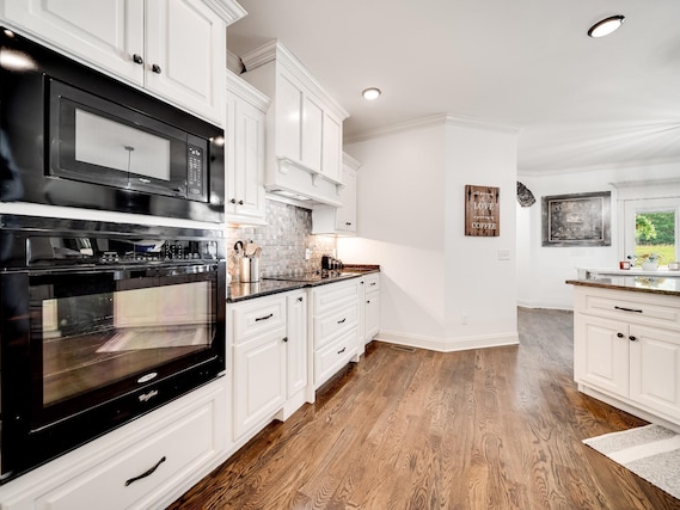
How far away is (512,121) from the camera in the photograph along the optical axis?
3658mm

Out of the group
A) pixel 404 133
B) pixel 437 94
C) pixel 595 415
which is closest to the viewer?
pixel 595 415

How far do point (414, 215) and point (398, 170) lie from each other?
0.61 metres

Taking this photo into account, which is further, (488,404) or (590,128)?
(590,128)

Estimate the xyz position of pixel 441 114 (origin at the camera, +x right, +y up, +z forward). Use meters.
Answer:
(1.16, 1.62, 3.46)

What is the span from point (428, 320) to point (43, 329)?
3382 mm

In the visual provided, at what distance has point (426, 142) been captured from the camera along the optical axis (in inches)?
141

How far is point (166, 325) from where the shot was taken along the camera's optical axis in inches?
48.8

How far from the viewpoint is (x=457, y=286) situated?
3.57 meters

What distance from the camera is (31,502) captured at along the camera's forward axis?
2.75 ft

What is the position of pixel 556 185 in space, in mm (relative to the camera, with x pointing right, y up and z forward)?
(4244, 1367, 5995)

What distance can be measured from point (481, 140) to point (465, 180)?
0.56 m

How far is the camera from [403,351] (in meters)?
3.44

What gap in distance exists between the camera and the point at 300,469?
5.12 feet

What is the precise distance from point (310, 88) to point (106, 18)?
181cm

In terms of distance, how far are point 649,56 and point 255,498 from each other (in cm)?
413

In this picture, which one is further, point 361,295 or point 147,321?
point 361,295

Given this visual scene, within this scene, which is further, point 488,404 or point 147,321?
point 488,404

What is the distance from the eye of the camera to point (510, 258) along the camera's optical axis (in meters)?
3.81

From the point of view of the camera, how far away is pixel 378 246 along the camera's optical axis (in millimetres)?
3850

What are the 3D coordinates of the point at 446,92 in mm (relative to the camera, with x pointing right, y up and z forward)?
(1054, 1621, 2996)

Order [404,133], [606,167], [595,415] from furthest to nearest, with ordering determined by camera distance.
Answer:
[606,167] → [404,133] → [595,415]

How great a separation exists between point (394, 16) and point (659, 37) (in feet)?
6.51
